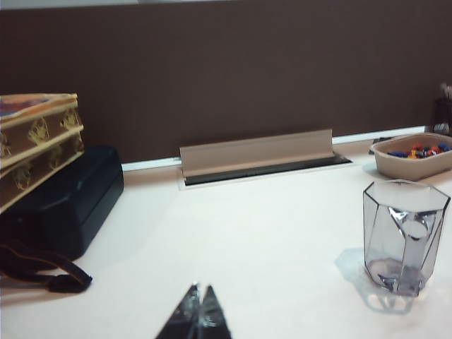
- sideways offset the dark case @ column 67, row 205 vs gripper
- Best guess: 0.204 metres left.
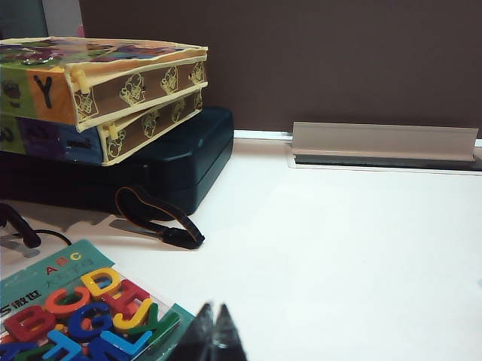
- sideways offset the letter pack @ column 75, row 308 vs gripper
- Best guess: 0.121 metres left.
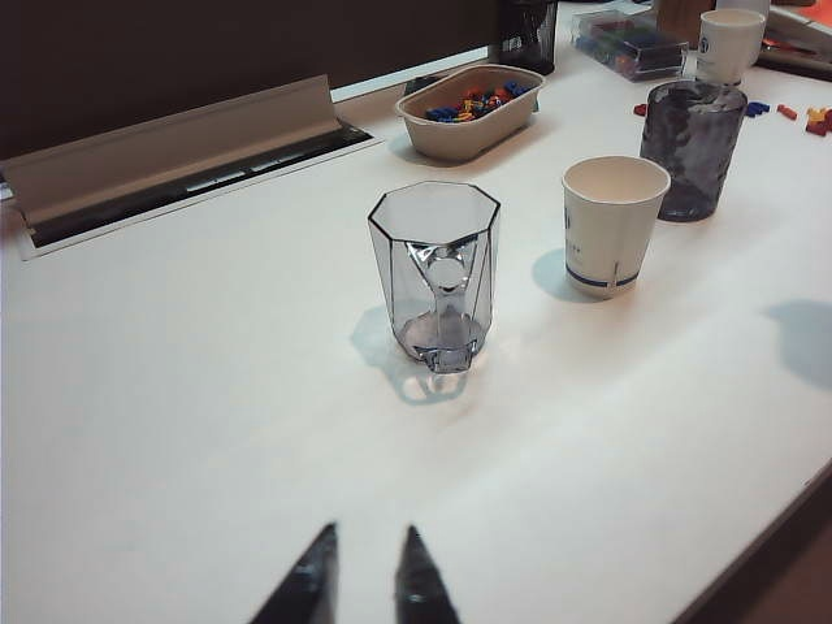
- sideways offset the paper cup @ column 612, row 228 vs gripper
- Best guess: 0.131 metres right.
